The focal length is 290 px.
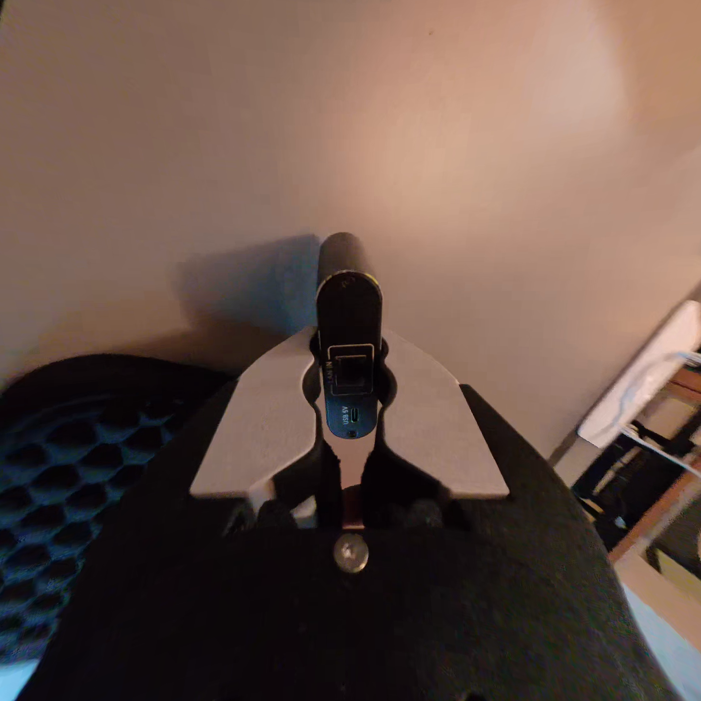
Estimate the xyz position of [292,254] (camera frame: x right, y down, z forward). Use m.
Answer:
(-0.027, -0.045, 0.139)

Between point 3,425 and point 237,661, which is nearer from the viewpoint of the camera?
point 237,661

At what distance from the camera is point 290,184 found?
12.5 cm

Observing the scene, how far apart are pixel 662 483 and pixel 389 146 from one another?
1.858 metres

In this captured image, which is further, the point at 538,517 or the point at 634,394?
the point at 634,394

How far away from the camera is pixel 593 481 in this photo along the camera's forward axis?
4.954 ft

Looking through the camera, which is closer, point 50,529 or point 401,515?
point 401,515

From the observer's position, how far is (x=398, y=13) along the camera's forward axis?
0.114 meters

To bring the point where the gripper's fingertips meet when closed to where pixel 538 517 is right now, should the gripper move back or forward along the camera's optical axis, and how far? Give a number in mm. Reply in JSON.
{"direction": "back", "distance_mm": 86}

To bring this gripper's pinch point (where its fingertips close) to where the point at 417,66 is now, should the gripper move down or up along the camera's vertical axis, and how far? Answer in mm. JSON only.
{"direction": "up", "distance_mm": 113}

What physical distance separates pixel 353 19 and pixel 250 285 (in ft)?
0.354

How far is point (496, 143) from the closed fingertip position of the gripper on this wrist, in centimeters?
13.1

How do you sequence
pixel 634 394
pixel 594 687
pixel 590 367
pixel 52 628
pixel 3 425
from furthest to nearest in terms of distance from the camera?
pixel 634 394 > pixel 590 367 > pixel 52 628 > pixel 3 425 > pixel 594 687

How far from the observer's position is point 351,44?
11.3 cm

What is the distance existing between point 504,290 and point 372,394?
0.514ft

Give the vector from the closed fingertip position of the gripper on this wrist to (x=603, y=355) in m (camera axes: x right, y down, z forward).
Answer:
(0.295, 0.014, 0.198)

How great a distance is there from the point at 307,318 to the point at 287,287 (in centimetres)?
2.0

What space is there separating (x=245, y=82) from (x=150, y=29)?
0.028m

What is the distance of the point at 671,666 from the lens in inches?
109.45

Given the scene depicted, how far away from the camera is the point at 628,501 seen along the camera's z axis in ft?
4.179

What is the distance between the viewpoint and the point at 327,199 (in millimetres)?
135

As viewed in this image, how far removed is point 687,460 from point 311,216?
77.79 inches

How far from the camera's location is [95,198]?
102mm

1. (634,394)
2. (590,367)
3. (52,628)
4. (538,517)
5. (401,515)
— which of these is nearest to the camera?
(538,517)

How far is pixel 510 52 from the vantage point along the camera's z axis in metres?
0.139

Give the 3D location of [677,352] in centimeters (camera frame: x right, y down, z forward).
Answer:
(48.4, 0.3, 43.5)

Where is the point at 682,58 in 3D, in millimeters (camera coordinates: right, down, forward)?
(211, -185, 187)
